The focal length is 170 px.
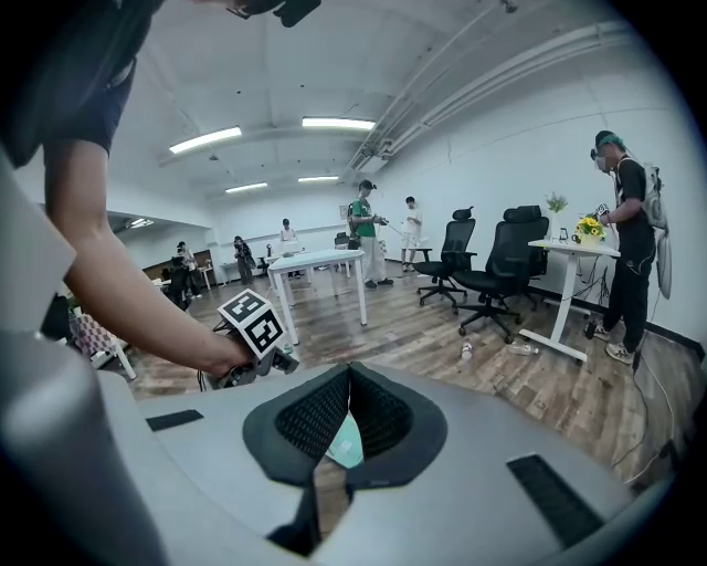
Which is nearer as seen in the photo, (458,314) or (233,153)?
(458,314)

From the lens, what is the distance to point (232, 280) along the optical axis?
501.9cm

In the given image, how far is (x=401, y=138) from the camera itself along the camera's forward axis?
8.417 feet

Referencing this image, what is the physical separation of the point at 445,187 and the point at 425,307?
93.13 inches

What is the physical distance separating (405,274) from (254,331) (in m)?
3.371

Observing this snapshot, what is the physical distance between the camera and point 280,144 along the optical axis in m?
3.076

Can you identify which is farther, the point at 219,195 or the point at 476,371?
the point at 219,195

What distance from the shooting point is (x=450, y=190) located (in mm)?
2548

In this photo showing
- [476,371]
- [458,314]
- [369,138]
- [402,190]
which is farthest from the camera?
[402,190]

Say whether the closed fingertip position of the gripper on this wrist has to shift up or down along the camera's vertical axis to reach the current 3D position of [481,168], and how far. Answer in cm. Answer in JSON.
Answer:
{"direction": "up", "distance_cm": 177.0}

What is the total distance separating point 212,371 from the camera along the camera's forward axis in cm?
19.2

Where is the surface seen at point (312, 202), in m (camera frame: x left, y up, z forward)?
(1.358, 2.673, 5.307)

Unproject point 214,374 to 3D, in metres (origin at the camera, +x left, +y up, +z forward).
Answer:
(0.211, -0.143, 0.194)

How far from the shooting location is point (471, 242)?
95.12 inches

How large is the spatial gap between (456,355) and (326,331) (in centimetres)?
118.8

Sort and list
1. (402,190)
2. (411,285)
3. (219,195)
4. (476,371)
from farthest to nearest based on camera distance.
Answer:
1. (219,195)
2. (402,190)
3. (411,285)
4. (476,371)

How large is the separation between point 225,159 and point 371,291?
183.24 inches

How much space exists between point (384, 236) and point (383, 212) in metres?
0.706

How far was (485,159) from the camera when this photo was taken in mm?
1753

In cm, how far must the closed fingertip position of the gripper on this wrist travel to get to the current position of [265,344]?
17.9

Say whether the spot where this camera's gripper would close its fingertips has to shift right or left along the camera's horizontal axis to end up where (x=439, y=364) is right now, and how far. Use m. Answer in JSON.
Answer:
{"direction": "right", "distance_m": 0.596}

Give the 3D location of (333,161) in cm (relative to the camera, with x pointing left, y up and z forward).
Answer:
(56.9, 359.8, 439.6)

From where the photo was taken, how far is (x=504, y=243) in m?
1.253

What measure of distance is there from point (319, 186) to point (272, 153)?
2084mm

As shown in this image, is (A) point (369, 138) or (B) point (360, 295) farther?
(A) point (369, 138)

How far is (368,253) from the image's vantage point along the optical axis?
2715 mm

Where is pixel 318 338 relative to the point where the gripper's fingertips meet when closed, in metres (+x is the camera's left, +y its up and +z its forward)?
(0.310, -0.496, 1.422)
